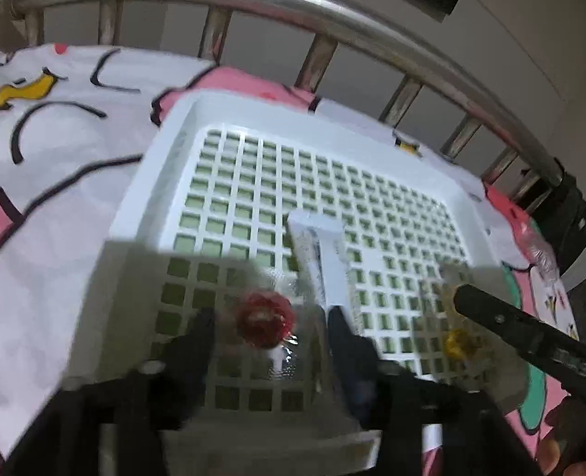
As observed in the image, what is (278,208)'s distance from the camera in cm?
18.8

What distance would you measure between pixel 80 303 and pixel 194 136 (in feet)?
0.48

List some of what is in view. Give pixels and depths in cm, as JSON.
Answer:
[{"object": "red foil chocolate", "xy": [265, 324], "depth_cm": 12.2}, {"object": "white lattice tray", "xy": [164, 181], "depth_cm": 14.9}, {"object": "white sachet", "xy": [320, 259], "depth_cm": 16.1}, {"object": "steel bed rail", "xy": [274, 2], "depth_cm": 23.3}]

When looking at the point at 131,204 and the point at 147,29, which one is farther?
the point at 147,29

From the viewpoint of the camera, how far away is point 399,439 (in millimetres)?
51

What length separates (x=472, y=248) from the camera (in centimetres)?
25.6

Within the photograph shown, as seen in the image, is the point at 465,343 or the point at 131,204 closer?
the point at 131,204

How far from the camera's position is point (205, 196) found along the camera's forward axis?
17.2cm

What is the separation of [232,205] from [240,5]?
24.7 cm

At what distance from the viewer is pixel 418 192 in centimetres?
28.3

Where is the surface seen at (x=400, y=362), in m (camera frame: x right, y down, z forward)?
(0.067, 0.075, 0.153)

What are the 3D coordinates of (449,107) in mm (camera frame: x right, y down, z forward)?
(251, -202, 362)

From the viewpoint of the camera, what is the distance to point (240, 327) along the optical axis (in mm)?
124

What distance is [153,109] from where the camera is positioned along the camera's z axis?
0.22 meters

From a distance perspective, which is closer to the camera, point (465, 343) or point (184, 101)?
point (465, 343)

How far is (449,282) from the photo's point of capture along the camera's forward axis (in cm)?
21.7

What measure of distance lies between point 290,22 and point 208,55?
0.11m

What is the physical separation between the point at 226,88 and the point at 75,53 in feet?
0.68
